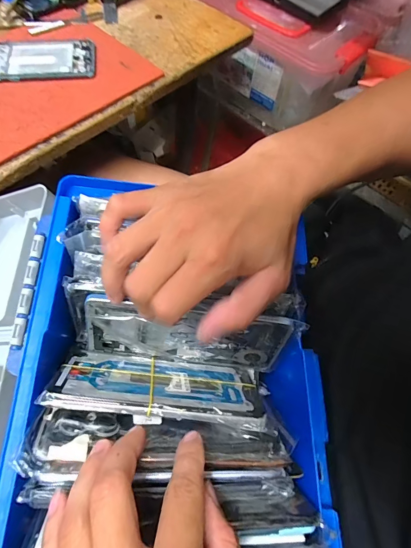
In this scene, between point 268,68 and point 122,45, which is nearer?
point 122,45

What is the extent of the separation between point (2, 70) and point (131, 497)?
45.3cm

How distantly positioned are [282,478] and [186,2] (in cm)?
60.2

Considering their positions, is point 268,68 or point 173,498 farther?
point 268,68

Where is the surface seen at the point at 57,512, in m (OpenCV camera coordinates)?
(-0.082, 0.130, 0.192)

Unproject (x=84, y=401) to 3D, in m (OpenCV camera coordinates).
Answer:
(-0.084, 0.088, 0.238)

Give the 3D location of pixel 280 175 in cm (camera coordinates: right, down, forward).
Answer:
(5.1, -6.8, 23.1)

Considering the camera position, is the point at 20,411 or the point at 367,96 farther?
the point at 367,96

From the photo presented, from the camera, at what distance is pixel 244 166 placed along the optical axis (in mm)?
235

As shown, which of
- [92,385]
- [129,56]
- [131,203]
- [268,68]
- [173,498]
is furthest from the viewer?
[268,68]

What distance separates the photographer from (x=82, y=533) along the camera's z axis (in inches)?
6.65

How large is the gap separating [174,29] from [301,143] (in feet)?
1.128

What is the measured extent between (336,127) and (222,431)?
0.793 ft

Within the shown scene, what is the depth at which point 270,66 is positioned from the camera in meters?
0.547

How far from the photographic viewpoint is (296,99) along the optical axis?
567 mm

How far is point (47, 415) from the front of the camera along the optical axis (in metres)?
0.241

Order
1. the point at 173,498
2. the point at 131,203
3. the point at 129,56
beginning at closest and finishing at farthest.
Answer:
1. the point at 173,498
2. the point at 131,203
3. the point at 129,56

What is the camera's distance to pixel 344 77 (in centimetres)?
53.9

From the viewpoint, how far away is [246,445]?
24.8 centimetres

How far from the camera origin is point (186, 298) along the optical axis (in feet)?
0.671

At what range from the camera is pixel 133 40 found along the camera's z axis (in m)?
0.436

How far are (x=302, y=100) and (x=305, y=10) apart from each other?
0.137 meters

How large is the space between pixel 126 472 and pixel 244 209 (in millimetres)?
162
